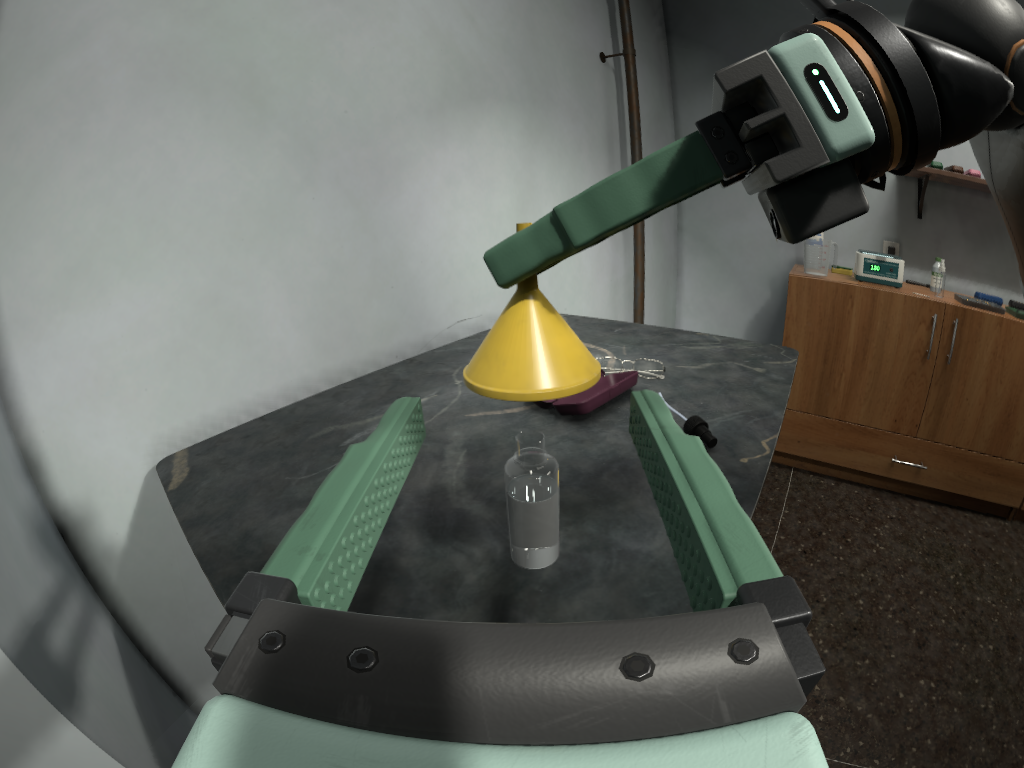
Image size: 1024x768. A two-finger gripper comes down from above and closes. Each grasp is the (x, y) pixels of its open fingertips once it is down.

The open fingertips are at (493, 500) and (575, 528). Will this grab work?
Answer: Yes

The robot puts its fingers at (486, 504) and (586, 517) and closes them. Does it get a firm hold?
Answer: Yes

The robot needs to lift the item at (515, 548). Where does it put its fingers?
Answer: [[494, 514], [572, 510]]

